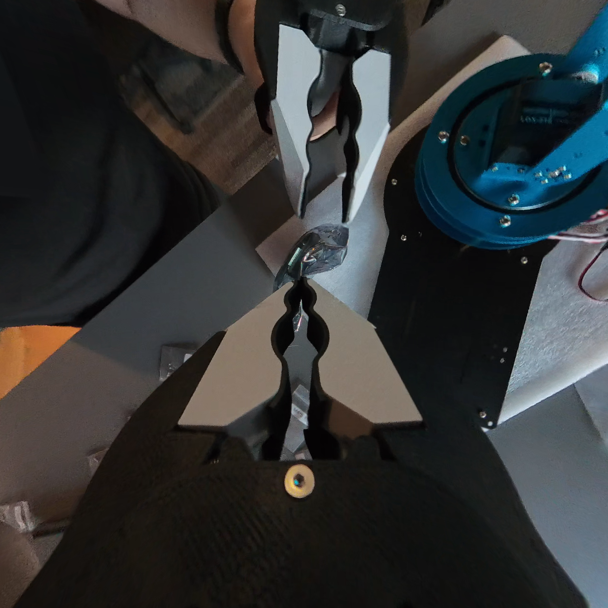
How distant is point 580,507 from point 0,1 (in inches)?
23.29

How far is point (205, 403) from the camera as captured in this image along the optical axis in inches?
2.74

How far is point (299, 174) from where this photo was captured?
152 millimetres

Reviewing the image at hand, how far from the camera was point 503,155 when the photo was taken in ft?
0.491

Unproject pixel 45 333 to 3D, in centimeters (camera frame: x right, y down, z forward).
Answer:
(-169.9, 19.6, 167.4)

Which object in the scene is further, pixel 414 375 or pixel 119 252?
pixel 119 252

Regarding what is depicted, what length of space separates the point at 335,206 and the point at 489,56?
0.633ft

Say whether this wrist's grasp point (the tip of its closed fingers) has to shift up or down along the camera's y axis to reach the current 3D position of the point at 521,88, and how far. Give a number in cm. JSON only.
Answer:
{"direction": "up", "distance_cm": 11.0}

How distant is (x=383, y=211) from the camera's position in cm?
25.6

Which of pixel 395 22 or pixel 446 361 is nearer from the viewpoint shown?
pixel 395 22

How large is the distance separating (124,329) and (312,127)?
1.047 ft

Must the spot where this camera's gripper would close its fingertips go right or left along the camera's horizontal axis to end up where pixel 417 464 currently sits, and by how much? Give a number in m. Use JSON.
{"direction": "right", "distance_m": 0.027}

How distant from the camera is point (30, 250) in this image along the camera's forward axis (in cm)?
23.5

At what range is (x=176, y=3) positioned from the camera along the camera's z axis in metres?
0.245

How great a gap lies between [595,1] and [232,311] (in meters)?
0.445

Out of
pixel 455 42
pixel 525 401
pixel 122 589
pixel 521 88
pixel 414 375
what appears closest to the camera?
pixel 122 589

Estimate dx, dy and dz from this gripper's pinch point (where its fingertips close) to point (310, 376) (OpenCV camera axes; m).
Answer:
(0.009, 0.090, 0.118)

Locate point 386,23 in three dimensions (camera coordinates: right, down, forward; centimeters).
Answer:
(5.0, -17.0, 15.5)

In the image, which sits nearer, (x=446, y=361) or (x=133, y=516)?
(x=133, y=516)

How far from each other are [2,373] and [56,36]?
2520 millimetres

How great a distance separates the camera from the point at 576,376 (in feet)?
0.709

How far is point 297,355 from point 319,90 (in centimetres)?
23.1

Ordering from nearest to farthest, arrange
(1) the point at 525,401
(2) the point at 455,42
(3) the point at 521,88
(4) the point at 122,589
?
(4) the point at 122,589 < (3) the point at 521,88 < (1) the point at 525,401 < (2) the point at 455,42

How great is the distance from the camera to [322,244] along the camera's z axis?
159 millimetres

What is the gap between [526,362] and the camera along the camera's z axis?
22.7 cm

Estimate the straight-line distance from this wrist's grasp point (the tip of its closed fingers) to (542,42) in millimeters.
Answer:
327

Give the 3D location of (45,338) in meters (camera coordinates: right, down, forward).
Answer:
(-1.696, 0.225, 1.674)
